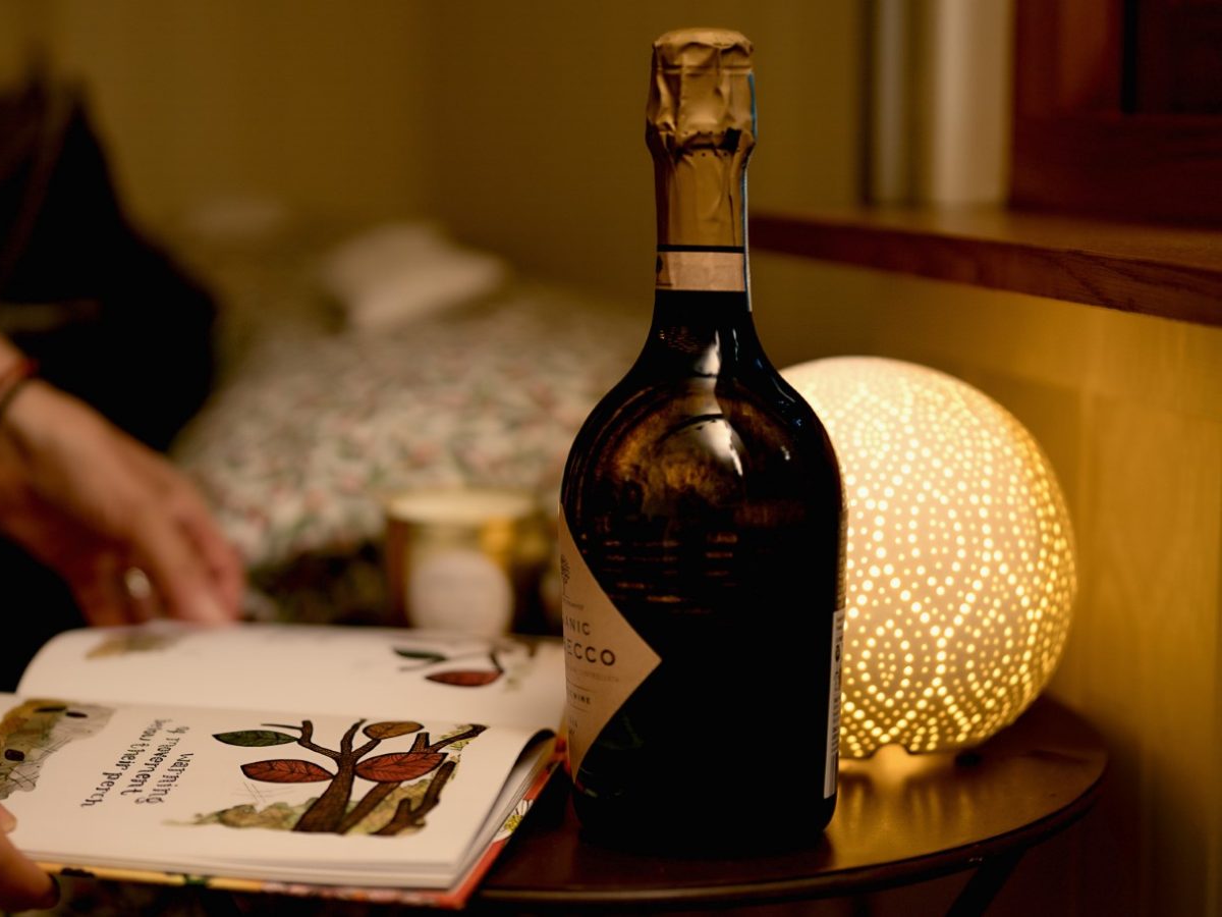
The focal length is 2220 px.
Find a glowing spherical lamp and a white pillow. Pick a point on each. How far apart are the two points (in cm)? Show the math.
Glowing spherical lamp: pixel (941, 553), depth ≈ 79.6 cm
White pillow: pixel (404, 274), depth ≈ 166.3 cm
Offset in the image plane ≈ 25.9 cm
Depth offset = 166.3 - 79.6 = 86.7 cm
Distance = √(offset in the image plane² + depth offset²) = √(25.9² + 86.7²) = 90.5 cm
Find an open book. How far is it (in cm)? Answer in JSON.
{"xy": [274, 754], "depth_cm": 79.4}
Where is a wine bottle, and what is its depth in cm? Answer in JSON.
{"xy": [703, 526], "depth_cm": 71.9}
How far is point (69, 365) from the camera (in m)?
1.500
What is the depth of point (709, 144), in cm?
71.5
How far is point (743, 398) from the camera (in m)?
0.734
